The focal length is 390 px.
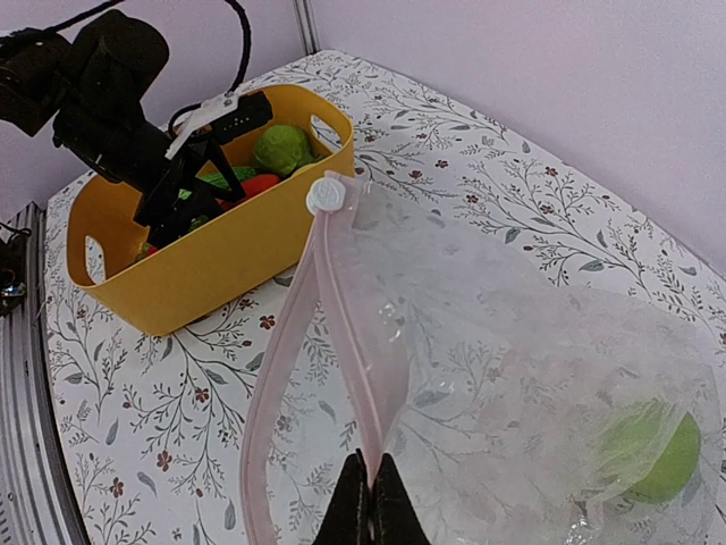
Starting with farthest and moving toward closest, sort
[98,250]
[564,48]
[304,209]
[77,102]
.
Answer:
1. [98,250]
2. [564,48]
3. [304,209]
4. [77,102]

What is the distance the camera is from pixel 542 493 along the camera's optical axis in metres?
0.24

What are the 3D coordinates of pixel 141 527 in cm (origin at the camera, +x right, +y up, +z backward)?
(-19.7, -22.7, -25.0)

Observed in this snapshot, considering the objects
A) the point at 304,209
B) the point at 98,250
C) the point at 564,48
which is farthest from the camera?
the point at 98,250

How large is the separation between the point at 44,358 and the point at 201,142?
366mm

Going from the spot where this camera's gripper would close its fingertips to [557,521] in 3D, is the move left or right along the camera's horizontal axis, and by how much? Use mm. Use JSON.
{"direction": "right", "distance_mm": 145}

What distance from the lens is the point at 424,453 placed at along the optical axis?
0.27 meters

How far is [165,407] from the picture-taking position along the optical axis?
1.055 feet

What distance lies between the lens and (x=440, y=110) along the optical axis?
0.56m

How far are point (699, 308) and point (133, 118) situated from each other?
22.43 inches

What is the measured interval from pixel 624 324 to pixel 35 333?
2.343 feet

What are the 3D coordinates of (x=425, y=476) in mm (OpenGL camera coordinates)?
(47, -156, -262)

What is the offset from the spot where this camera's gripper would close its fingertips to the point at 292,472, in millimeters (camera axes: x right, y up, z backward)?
(-59, -110, -184)

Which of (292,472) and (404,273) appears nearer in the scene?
(292,472)

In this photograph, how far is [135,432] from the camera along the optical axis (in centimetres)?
30.7

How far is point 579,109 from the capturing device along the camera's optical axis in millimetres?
409

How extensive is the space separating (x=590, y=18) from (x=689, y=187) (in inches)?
8.79

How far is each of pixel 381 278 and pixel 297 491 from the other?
208 mm

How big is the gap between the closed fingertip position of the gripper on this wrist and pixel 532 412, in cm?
23.9

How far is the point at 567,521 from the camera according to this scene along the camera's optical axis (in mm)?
223

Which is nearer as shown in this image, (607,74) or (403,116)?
(607,74)

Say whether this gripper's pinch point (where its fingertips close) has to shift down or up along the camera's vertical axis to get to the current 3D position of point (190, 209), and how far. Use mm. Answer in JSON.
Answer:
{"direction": "up", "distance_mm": 101}

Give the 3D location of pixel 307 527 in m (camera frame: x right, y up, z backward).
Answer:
(-0.043, -0.196, -0.248)

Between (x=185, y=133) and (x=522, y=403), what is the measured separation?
1.170 feet

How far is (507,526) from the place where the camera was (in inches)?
9.09

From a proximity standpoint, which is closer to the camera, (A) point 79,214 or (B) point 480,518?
(B) point 480,518

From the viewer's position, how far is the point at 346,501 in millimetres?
70
